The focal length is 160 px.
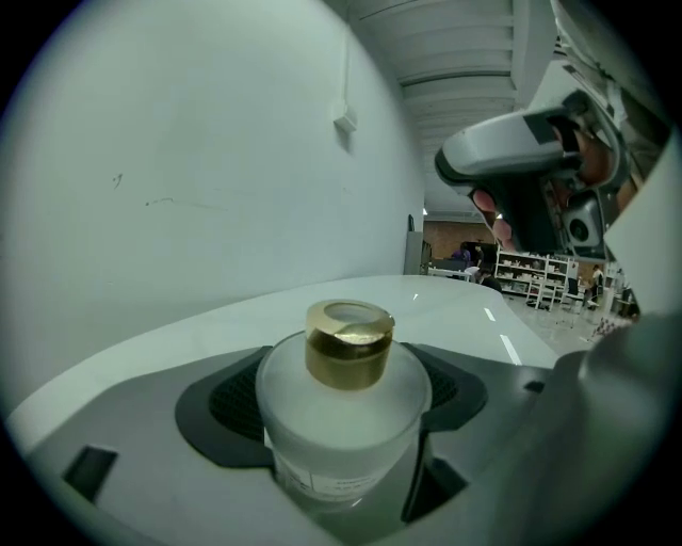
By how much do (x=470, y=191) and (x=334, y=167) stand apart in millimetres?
483

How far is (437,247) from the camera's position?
5903 millimetres

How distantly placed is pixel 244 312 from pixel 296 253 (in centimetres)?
20.4

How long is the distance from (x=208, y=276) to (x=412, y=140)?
2.02 m

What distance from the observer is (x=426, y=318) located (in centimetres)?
28.0

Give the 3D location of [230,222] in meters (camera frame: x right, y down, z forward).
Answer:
(-0.206, -0.092, 0.257)

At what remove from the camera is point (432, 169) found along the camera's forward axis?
2689mm

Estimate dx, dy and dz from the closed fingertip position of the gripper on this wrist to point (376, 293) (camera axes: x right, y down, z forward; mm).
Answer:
(85, 4, 312)

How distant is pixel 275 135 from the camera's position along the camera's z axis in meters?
0.28

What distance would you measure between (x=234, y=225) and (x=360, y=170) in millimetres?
541

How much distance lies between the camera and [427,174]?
2938 millimetres

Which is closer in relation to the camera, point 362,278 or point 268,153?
point 268,153

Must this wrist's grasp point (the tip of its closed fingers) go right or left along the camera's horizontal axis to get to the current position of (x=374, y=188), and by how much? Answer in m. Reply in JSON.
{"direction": "right", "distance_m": 0.148}

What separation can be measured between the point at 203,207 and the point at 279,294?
233 millimetres

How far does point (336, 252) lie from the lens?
0.54m

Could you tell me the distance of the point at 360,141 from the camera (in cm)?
56.1

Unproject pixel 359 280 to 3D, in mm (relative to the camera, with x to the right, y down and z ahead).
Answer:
(64, 32, 574)

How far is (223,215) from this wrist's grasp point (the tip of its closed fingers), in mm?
301

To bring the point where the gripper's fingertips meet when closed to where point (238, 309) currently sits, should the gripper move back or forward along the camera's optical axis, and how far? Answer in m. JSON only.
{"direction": "forward", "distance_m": 0.141}

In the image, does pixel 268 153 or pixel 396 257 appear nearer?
pixel 268 153

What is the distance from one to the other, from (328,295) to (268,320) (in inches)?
6.48

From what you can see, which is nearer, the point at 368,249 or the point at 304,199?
the point at 304,199

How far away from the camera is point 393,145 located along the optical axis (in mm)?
874

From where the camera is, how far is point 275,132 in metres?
0.28

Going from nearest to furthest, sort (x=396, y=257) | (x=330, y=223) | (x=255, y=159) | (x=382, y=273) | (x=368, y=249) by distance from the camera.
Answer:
(x=255, y=159) → (x=330, y=223) → (x=368, y=249) → (x=382, y=273) → (x=396, y=257)

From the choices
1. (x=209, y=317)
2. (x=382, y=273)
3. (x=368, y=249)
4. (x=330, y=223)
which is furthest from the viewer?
(x=382, y=273)

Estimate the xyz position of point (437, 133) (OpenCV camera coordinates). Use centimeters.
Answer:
(136.7, -198.4, 167.3)
